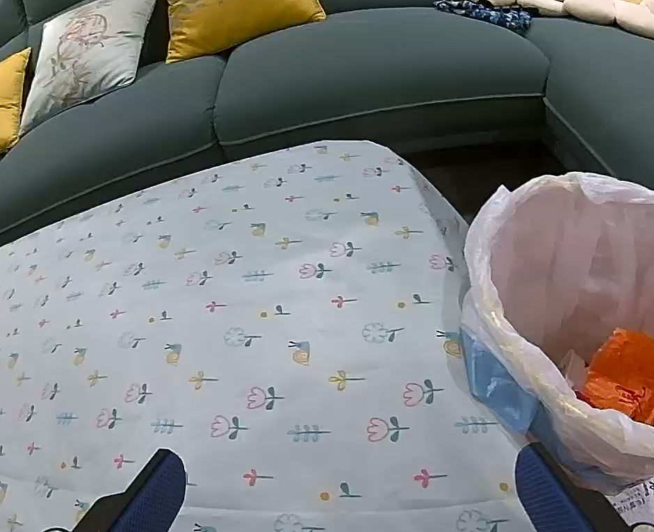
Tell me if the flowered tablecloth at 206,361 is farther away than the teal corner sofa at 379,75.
no

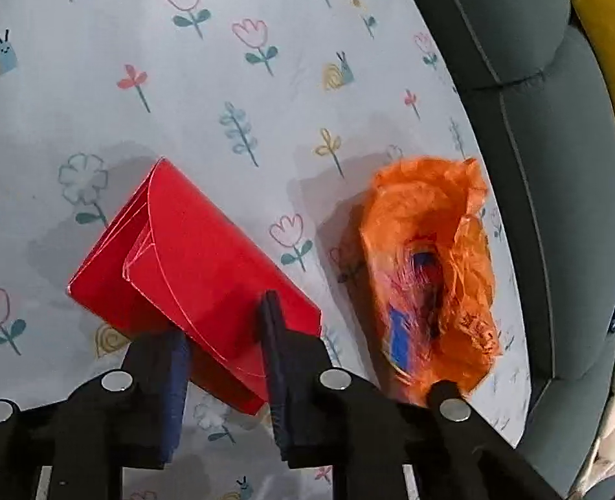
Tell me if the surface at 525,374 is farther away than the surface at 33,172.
yes

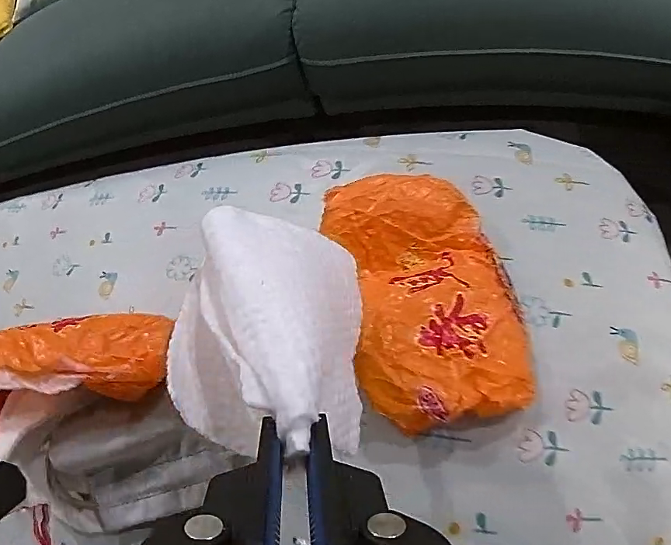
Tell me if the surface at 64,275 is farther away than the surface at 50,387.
yes

